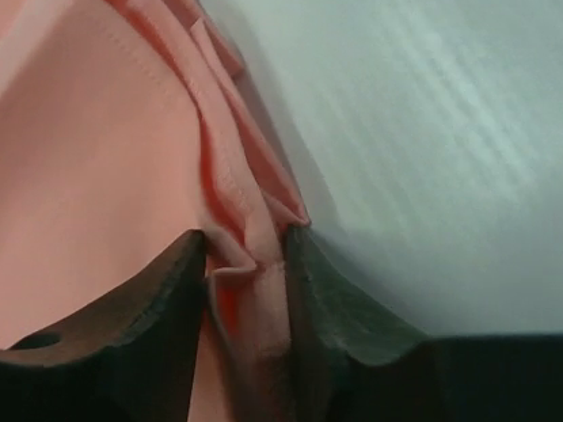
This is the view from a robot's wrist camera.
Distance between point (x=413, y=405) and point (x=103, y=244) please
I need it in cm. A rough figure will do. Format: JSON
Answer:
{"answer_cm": 15}
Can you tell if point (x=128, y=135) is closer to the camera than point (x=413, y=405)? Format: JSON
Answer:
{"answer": false}
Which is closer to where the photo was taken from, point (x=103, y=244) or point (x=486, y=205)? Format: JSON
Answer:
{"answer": "point (x=486, y=205)"}
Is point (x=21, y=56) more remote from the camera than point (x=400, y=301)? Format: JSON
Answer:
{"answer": true}
